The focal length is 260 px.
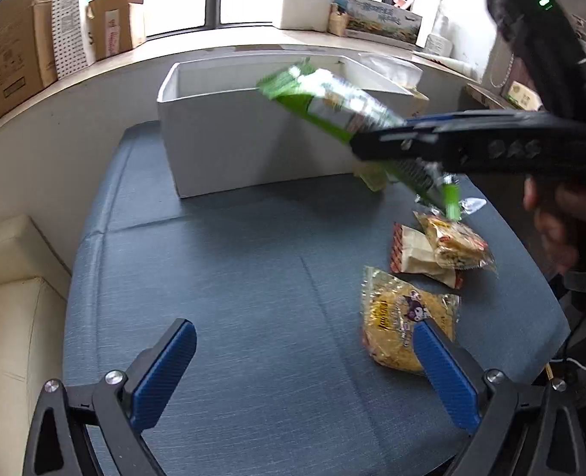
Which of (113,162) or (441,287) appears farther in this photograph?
(113,162)

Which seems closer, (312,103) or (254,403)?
(312,103)

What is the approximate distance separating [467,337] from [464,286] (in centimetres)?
5.9

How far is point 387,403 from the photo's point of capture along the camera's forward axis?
160 mm

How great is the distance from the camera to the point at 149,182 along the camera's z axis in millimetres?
304

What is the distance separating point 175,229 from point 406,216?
10.25 inches

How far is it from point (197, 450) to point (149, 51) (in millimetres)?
681

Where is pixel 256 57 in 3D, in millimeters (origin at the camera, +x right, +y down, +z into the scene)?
(-63, -293, 352)

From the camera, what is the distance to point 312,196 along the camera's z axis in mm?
301

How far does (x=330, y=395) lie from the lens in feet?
0.544

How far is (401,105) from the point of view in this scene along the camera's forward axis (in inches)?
10.63

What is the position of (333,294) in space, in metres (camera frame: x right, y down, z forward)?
(0.035, 0.048, 0.221)

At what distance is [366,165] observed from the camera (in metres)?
0.324

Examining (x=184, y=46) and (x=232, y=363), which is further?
(x=184, y=46)

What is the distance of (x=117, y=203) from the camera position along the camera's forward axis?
27.7 centimetres

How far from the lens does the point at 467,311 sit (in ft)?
0.699

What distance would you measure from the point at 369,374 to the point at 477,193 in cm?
34.4

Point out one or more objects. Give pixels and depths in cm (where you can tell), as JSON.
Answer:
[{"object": "small packet", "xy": [371, 177], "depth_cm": 31.2}, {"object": "yellow noodle packet", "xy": [397, 321], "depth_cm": 18.7}, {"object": "box", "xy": [225, 136], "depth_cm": 24.7}, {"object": "cream sofa", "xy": [7, 312]}, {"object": "blue cushion", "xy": [234, 291], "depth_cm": 21.7}]
